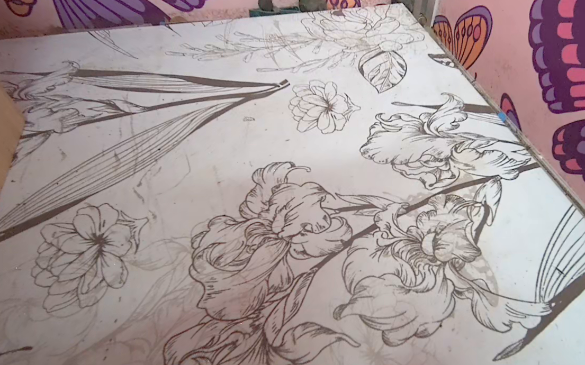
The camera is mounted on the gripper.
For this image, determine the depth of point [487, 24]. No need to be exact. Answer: Somewhere near 34 centimetres.
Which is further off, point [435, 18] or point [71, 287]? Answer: Point [435, 18] is more distant.
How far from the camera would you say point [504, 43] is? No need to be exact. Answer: That's 32 centimetres.
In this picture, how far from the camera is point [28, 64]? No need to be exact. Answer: About 35 centimetres.
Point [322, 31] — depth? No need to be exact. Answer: 37 centimetres or so.
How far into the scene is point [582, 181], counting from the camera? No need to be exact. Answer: 25 centimetres or so.
